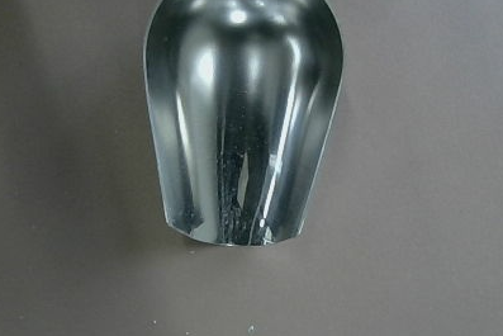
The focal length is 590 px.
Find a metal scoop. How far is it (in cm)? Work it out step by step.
Location: (243, 53)
Edges: (145, 58), (342, 58)
Size in the image = 342 − 145 = 197 px
True size ≈ 9.5 cm
Depth = focal length × true size / size in the image = 590 × 9.5 / 197 = 28.5 cm
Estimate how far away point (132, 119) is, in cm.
32.1
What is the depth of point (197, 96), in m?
0.292
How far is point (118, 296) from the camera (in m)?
0.322
